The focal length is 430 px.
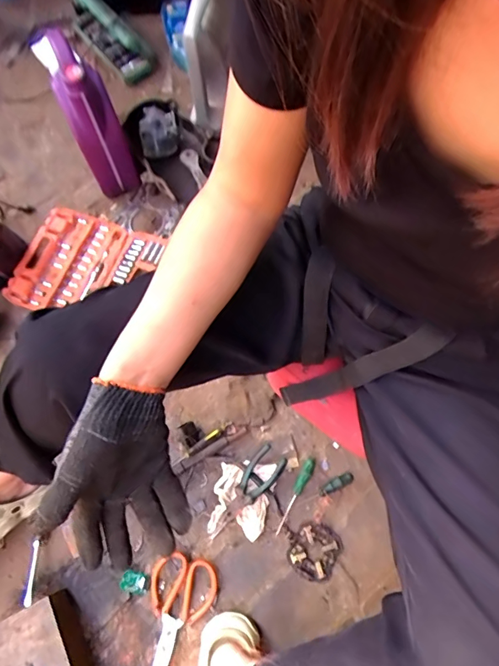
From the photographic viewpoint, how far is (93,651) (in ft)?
2.268

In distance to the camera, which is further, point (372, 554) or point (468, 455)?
point (372, 554)

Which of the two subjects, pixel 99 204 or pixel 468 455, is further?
pixel 99 204

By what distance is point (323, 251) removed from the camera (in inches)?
19.09

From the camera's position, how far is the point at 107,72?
3.816 feet

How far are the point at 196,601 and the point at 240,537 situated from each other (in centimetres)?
12.1

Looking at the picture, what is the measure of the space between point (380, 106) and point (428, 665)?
17.99 inches

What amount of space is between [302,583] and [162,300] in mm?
597

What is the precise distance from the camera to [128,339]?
0.363 meters

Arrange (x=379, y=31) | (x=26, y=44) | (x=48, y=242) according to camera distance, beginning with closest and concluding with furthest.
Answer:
(x=379, y=31) → (x=48, y=242) → (x=26, y=44)

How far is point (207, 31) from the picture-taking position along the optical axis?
0.883 meters

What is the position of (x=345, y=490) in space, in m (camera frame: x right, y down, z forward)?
(0.175, 0.285, 0.780)

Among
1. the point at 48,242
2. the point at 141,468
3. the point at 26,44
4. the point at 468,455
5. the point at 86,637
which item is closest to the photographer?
the point at 141,468

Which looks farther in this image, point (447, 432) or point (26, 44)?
point (26, 44)

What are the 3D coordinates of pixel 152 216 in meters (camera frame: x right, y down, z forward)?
(-0.224, -0.268, 0.992)

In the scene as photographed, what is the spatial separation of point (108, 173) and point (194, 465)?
0.678m

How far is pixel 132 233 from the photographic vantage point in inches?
37.68

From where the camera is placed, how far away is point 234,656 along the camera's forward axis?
63.4 centimetres

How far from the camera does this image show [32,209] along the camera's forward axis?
3.239ft

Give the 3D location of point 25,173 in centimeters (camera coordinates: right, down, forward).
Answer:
(-53.7, -38.1, 102.6)

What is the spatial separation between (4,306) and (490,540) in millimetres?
899

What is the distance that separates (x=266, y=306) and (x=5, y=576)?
0.650 metres

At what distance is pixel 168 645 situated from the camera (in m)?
0.684
